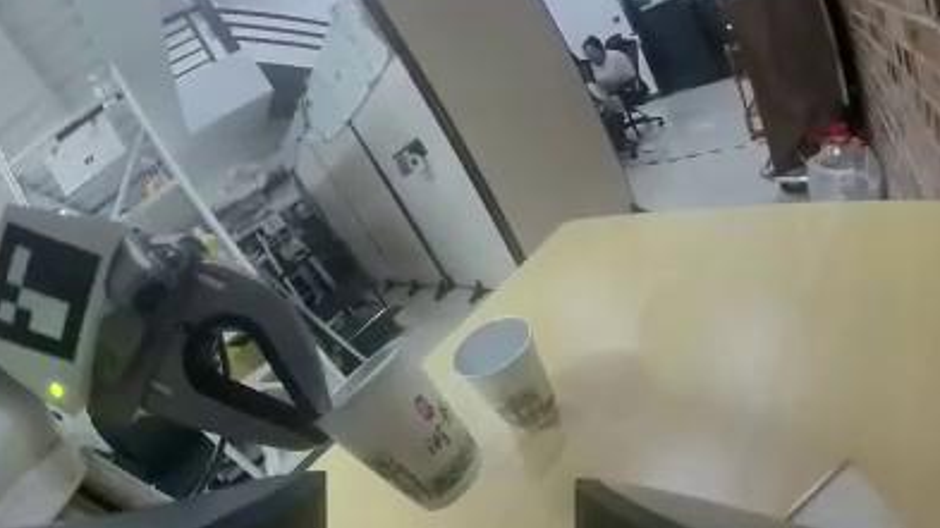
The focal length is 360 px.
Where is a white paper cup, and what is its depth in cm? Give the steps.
Location: (417, 436)
Edges: (372, 469), (443, 398)
Apparent size = √((443 − 372)² + (469 − 398)²) = 100 px
Real size ≈ 5.4 cm
Distance = focal length × real size / apparent size = 360 × 5.4 / 100 = 19.4 cm
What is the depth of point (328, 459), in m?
0.43
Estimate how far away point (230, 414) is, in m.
0.17
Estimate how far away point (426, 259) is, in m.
2.70
